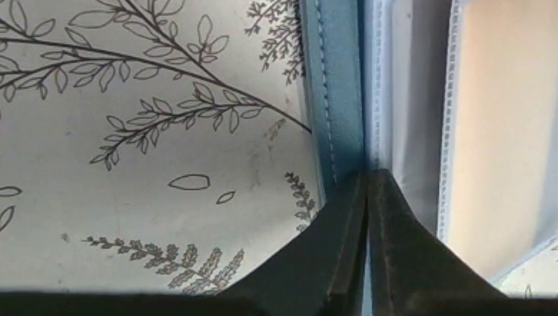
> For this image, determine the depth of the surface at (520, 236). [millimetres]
approx. 167 millimetres
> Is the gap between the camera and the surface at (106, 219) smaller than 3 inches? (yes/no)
no
